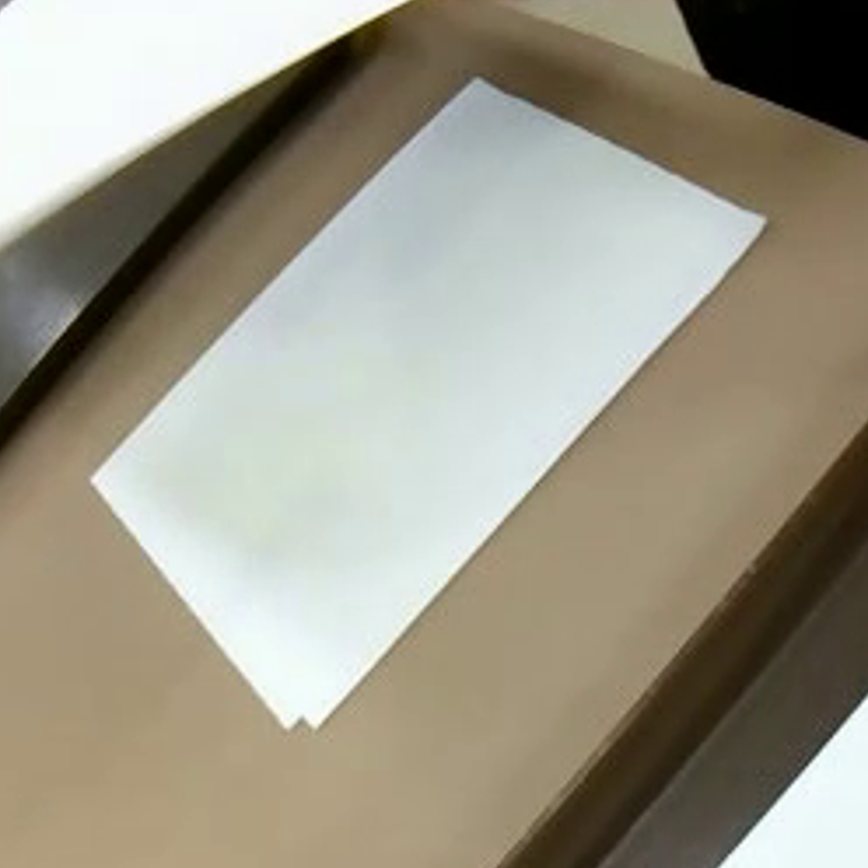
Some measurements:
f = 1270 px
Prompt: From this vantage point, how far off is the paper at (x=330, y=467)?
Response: About 57.8 centimetres

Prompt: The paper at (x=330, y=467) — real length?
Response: About 29.9 centimetres

